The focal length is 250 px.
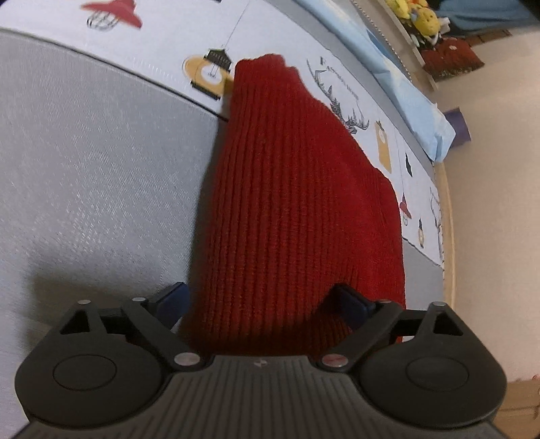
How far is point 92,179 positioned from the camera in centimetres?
15.9

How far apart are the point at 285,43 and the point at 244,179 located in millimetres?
327

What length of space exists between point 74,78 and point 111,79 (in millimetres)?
38

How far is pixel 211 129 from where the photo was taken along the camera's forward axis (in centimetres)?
23.1

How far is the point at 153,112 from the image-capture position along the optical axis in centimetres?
19.6

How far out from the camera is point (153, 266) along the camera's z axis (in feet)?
0.600

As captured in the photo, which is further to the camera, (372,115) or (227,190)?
(372,115)

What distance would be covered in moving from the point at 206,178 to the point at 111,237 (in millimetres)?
99

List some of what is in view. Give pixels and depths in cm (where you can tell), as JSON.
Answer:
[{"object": "red knitted garment", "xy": [287, 203]}, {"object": "printed white cloth", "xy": [162, 57], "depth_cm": 20.3}, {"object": "grey sheet", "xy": [101, 162], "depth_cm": 16.5}]

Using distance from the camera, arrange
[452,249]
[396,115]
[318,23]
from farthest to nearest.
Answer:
[452,249], [396,115], [318,23]

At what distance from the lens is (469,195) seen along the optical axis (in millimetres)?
1036

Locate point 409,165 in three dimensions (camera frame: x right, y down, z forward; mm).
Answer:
(423, -175, 633)

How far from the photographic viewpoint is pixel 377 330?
74mm

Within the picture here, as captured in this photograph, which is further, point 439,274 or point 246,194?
point 439,274

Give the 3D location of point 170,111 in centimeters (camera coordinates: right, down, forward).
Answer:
(-8.7, -10.5, 20.6)

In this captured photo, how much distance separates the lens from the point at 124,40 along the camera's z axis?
0.175m

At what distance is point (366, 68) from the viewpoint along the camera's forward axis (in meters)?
0.564
